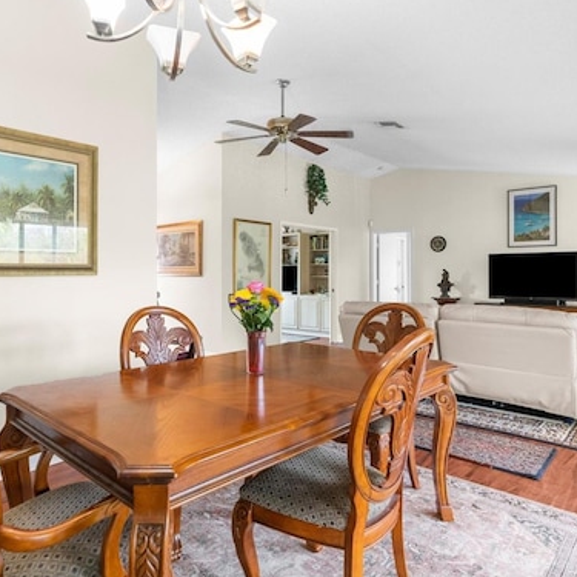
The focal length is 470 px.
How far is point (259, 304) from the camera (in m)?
1.821
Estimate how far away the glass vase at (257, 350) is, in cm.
188.9
